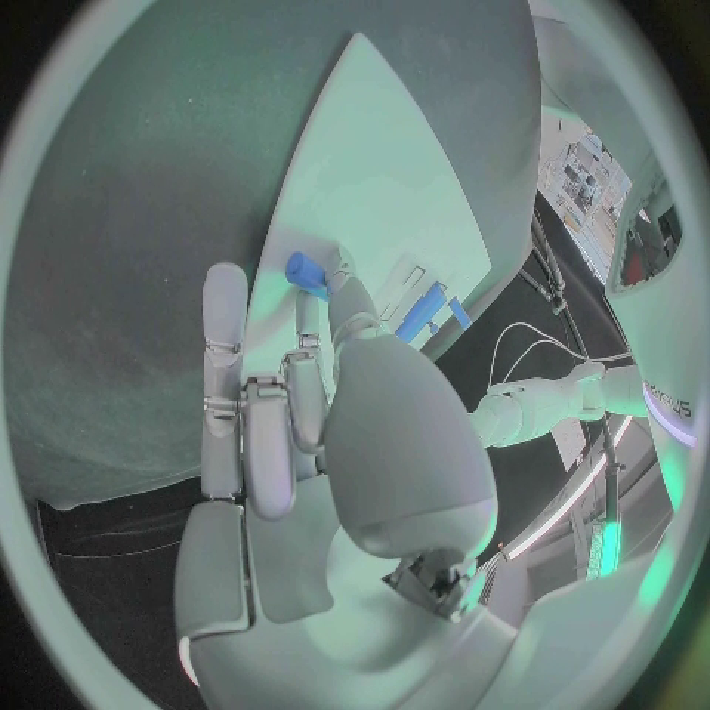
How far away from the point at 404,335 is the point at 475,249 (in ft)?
0.464

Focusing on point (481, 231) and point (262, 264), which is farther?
point (481, 231)

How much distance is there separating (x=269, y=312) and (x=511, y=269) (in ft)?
2.104

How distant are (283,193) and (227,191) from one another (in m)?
0.025

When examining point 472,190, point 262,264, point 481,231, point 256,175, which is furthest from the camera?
point 481,231

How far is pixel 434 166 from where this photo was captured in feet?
0.320

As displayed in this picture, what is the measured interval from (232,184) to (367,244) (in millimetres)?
85

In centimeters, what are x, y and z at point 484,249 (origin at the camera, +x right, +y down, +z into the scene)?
(19.5, -12.0, 23.0)

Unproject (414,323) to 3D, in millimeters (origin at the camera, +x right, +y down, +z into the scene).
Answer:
(68, -25, 196)

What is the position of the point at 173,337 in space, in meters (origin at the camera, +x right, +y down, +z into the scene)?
(-0.108, -0.008, 0.095)

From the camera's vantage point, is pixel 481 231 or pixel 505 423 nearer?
pixel 481 231

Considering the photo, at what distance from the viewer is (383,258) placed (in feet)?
0.464

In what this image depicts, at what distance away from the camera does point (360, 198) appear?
0.095m

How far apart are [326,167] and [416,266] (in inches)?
4.00

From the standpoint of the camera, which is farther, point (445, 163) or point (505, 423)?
point (505, 423)

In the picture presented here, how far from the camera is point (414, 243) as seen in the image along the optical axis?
146 millimetres

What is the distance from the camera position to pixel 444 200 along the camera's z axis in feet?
0.410

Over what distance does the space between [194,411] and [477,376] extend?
37.92 inches

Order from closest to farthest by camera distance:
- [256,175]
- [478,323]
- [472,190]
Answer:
[256,175] → [472,190] → [478,323]

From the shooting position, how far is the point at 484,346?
0.730m

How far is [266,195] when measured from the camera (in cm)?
7.5

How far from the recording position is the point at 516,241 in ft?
0.988

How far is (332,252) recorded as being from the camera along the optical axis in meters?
0.113
